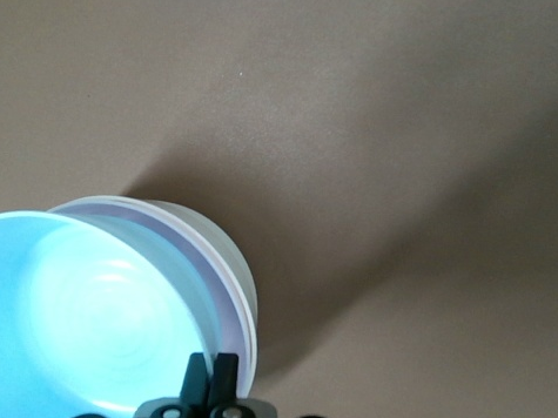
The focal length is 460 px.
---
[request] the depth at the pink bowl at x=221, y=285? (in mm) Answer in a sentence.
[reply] It's about 173 mm away.
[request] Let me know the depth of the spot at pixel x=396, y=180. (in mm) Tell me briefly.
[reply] Roughly 199 mm from the viewpoint.
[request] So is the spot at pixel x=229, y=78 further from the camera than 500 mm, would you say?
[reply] No
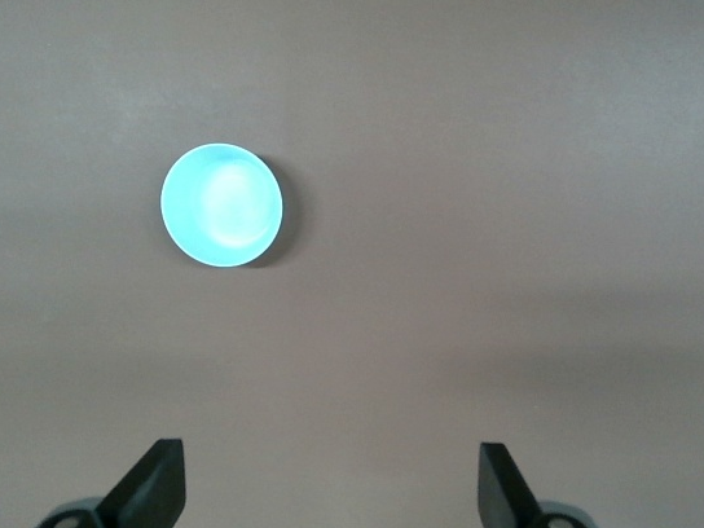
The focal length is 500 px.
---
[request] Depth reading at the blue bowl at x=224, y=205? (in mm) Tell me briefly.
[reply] About 530 mm from the camera.
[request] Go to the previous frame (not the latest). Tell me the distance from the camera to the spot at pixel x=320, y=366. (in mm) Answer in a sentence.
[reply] The spot at pixel x=320, y=366 sits about 223 mm away.
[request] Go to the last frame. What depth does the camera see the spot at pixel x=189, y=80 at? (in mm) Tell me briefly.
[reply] Roughly 515 mm from the viewpoint.
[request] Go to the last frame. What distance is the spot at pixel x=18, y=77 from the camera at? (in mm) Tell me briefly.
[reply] About 524 mm.
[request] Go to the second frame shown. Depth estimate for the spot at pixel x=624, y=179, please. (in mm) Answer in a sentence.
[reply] The depth is 504 mm.
